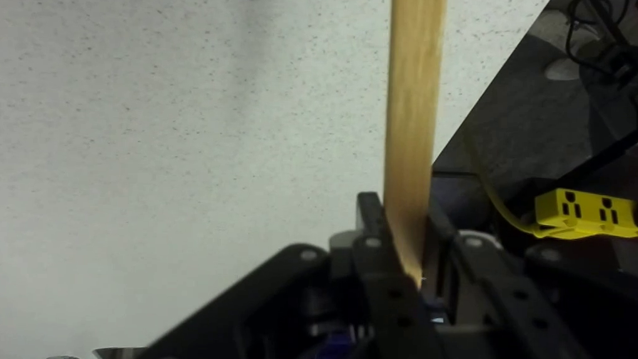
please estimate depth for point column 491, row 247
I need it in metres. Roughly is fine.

0.13 m

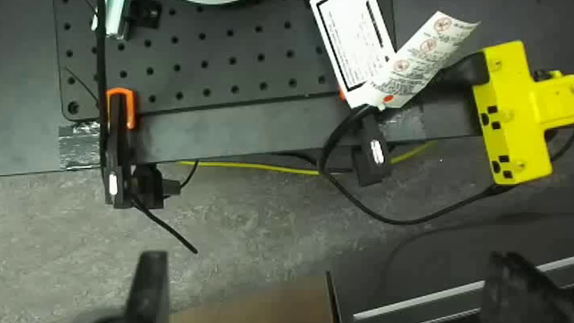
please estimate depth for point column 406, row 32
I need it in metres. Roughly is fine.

0.52 m

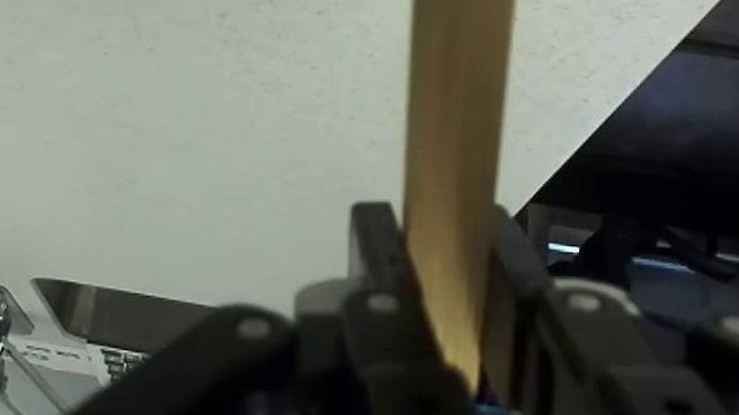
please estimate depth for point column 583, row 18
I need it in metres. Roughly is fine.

0.39 m

